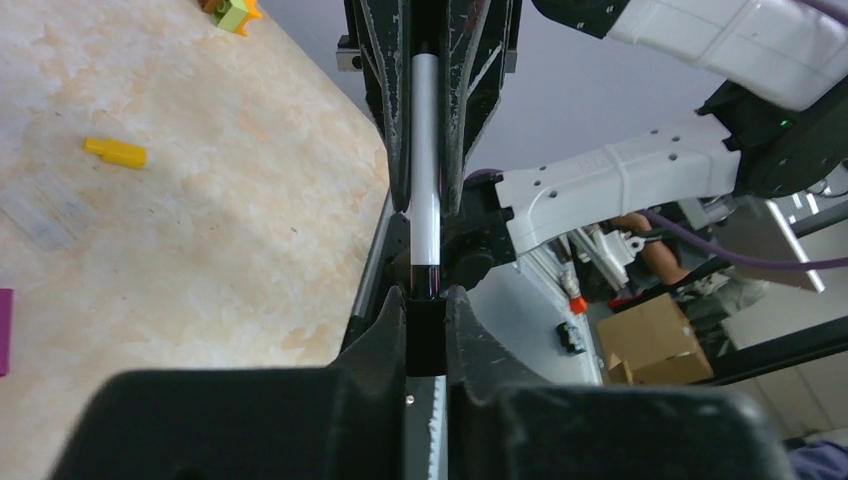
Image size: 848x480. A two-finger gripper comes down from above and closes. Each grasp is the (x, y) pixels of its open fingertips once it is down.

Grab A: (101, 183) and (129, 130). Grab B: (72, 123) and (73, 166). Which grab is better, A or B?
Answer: A

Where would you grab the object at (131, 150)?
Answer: [[113, 176], [114, 136]]

